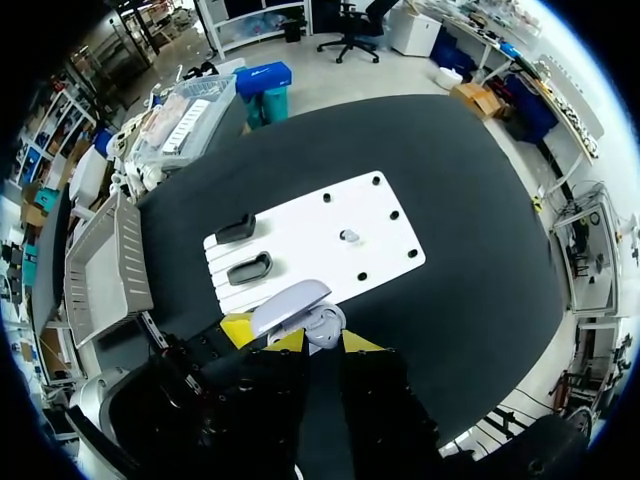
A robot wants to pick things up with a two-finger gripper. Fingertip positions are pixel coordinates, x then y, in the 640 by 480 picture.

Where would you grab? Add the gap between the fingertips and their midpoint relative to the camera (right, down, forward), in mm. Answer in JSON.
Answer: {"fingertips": [[248, 255], [260, 288]], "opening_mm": 48, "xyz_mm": [-94, 28, 272]}

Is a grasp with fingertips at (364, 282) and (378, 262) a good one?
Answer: No

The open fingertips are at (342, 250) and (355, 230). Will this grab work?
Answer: Yes

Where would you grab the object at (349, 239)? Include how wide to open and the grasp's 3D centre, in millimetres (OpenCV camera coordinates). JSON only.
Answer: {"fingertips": [[342, 251], [355, 230]], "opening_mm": 35, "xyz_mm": [33, -14, 280]}

